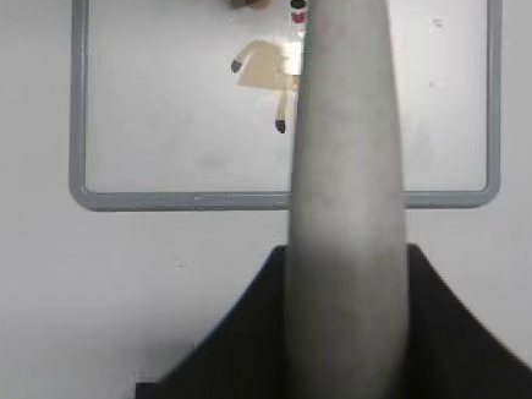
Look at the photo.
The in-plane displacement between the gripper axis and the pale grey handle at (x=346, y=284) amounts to 0 centimeters to the left and 2 centimeters up.
